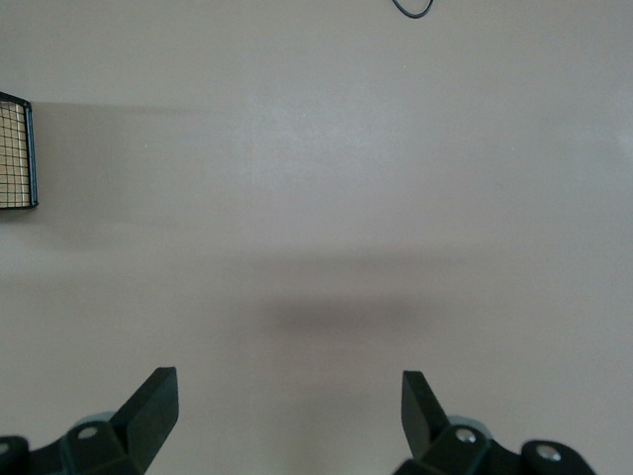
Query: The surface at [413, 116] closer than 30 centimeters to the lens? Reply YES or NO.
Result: NO.
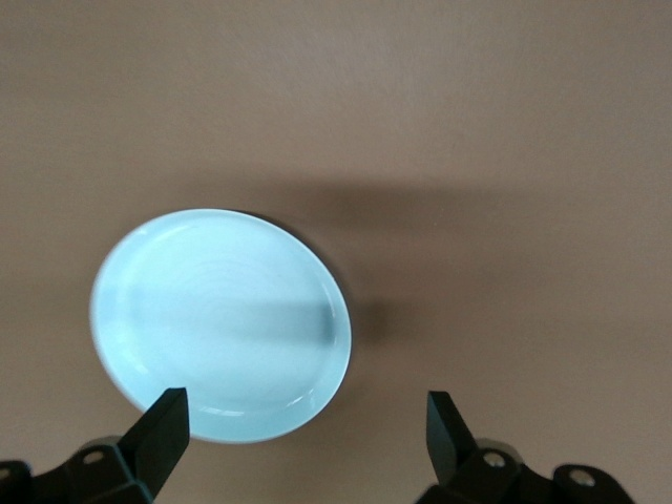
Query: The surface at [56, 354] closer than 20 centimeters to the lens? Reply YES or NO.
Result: NO.
